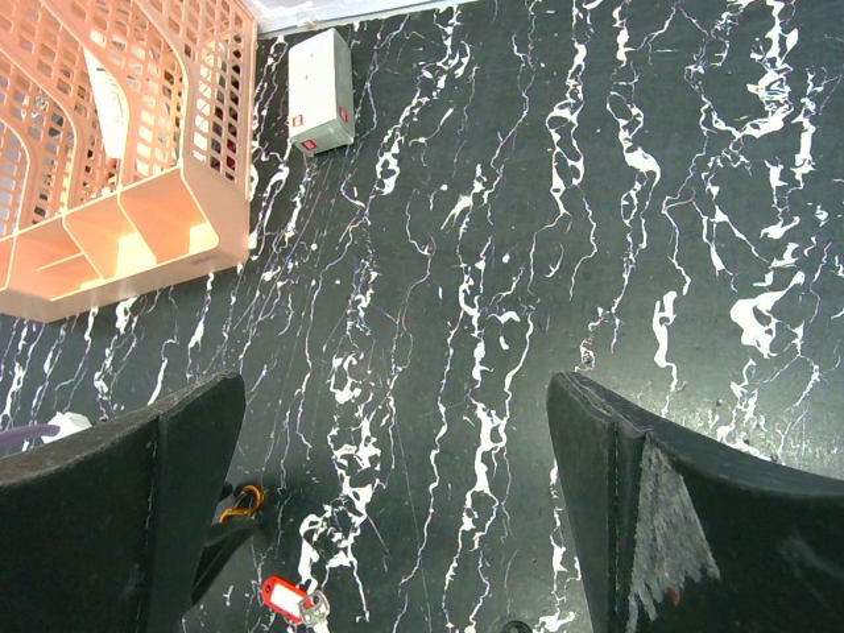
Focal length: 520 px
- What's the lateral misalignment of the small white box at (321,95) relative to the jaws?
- Left: 0.082 m.
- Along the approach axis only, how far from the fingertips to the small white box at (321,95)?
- Approximately 0.396 m.
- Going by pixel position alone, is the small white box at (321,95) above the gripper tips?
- Yes.
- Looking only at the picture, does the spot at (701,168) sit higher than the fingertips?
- Yes.
